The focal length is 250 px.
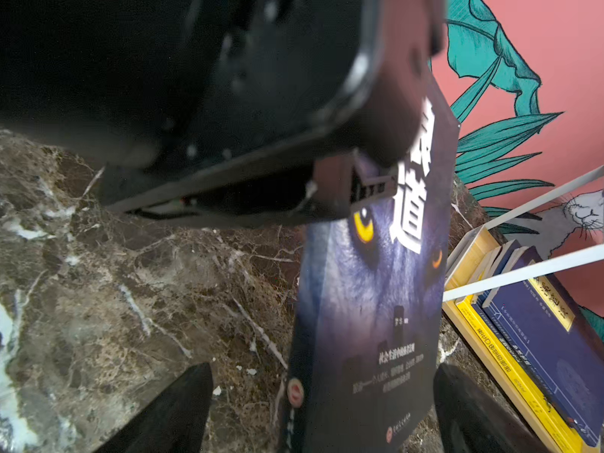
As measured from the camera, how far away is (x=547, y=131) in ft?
1.365

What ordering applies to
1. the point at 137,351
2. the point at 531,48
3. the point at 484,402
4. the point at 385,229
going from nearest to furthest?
the point at 484,402 < the point at 385,229 < the point at 137,351 < the point at 531,48

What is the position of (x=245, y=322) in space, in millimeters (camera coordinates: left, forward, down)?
(54, 253, 89)

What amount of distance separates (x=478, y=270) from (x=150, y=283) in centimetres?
41.8

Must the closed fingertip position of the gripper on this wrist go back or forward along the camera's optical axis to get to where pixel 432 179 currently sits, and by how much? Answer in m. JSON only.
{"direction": "forward", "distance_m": 0.068}

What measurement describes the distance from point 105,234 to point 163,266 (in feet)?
0.182

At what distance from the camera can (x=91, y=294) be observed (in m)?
0.220

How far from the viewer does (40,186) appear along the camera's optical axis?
0.242 m

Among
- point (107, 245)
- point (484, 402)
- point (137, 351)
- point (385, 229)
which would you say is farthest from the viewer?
point (107, 245)

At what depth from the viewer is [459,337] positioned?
1.132 feet

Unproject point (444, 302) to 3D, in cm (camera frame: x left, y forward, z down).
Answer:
(-18.8, 31.8, 9.4)

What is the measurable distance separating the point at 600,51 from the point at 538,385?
452 mm

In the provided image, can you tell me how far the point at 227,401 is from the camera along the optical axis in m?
0.220

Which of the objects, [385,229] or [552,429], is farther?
[552,429]

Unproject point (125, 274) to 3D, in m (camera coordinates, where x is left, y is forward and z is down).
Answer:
(0.153, 0.235, 0.040)

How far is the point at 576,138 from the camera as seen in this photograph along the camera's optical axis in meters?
0.393

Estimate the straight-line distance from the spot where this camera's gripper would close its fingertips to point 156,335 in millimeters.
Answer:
186

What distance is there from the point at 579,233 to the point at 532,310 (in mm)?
264

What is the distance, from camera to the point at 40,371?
190 mm

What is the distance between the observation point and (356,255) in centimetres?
11.2

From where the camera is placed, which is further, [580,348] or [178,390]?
[580,348]

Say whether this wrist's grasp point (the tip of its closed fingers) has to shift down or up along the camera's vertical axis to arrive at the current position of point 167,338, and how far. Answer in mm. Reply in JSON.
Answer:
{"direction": "down", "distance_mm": 36}

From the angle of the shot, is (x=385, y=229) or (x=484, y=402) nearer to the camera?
(x=484, y=402)

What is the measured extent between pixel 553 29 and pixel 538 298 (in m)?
0.387

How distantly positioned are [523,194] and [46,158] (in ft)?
2.311

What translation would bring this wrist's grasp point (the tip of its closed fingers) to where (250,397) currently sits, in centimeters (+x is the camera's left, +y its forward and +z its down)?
(5.1, 13.4, 8.9)

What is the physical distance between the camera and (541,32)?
1.261ft
